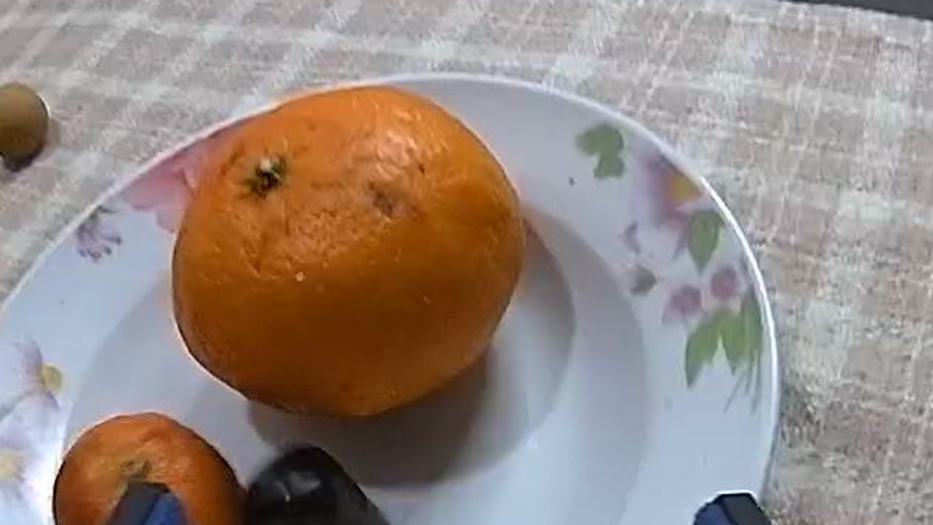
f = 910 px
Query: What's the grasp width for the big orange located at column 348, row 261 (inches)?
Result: 2.6 in
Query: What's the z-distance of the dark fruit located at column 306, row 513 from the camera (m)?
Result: 0.166 m
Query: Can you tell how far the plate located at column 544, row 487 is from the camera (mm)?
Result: 178 mm
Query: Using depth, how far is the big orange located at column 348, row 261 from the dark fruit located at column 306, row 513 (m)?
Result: 0.048 m
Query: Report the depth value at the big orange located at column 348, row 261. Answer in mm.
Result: 160 mm
